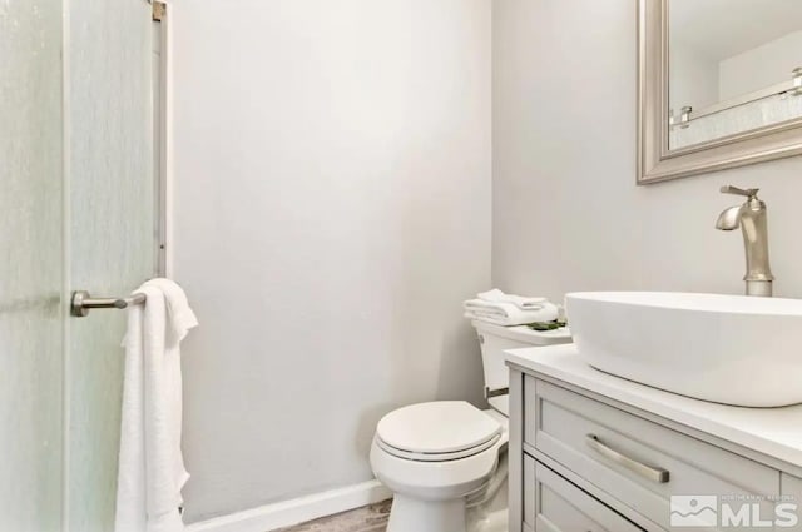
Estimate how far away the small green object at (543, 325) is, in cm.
131.5
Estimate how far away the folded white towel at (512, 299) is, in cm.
141.7
